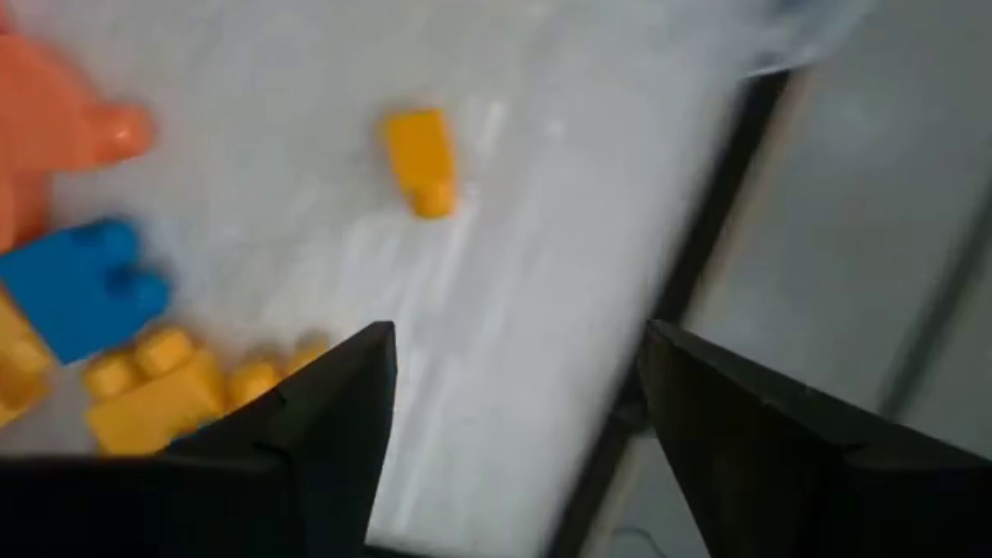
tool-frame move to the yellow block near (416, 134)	Left by 35 millimetres, up by 18 millimetres, forward by 188 millimetres.
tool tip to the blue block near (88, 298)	266 millimetres.
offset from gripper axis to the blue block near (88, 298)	Left by 206 millimetres, down by 61 millimetres.
